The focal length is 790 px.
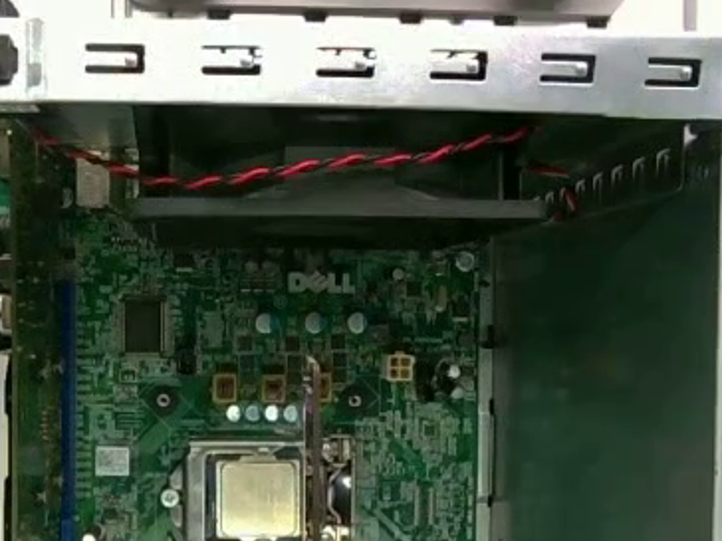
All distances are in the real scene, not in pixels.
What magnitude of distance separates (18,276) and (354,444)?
0.14m

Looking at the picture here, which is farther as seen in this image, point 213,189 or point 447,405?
point 447,405

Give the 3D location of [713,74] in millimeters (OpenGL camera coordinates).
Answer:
(70, 39, -169)

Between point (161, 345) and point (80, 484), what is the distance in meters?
0.06

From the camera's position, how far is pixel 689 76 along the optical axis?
169 mm

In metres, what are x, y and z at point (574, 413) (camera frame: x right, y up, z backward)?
(0.066, -0.045, -0.254)

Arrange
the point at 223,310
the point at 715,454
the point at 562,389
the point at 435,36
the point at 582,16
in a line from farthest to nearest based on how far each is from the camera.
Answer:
the point at 582,16
the point at 223,310
the point at 562,389
the point at 715,454
the point at 435,36

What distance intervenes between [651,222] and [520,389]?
0.343 ft

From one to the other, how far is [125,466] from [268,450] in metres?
0.06

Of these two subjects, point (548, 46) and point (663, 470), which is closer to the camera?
point (548, 46)

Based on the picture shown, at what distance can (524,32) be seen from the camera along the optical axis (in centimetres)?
16.1

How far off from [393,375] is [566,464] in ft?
0.26

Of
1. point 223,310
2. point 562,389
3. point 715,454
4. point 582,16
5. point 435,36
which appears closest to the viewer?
point 435,36

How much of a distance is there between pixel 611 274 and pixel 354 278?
0.11 metres

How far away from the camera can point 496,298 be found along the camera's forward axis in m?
0.33

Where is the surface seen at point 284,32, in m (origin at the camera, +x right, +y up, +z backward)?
(-0.015, 0.045, -0.153)

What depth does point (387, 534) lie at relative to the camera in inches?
12.19

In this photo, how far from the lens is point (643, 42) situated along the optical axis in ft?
0.54

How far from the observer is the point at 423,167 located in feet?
0.56

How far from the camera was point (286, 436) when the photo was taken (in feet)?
0.99

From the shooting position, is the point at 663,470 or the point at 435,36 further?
the point at 663,470

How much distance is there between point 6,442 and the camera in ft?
0.73

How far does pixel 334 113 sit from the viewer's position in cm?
16.7
